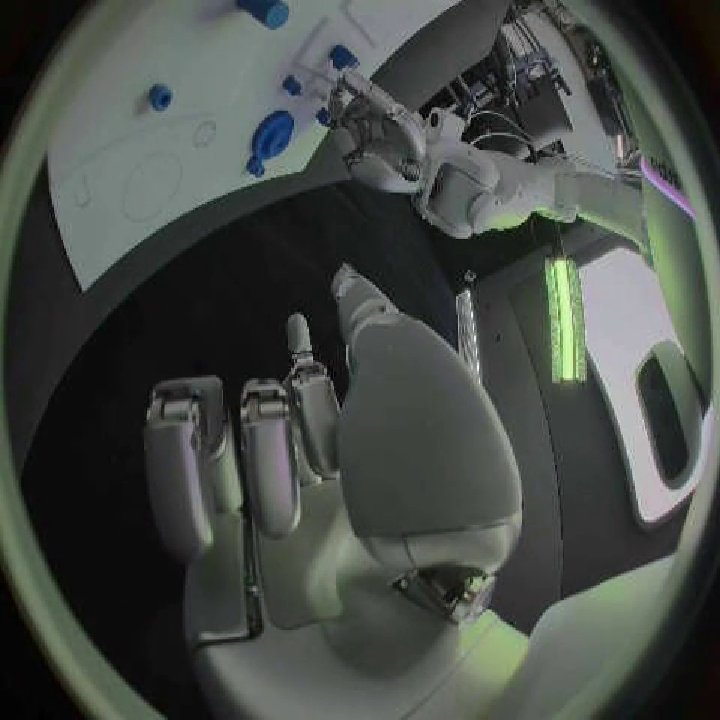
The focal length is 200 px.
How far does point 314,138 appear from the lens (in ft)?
0.859

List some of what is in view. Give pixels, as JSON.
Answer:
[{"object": "green strip light", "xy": [564, 318]}]

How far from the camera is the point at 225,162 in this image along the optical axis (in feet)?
0.534

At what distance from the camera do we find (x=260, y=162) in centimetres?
19.9

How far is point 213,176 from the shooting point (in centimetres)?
16.3

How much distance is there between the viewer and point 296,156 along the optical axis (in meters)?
0.273

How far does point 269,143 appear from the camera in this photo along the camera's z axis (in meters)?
0.178
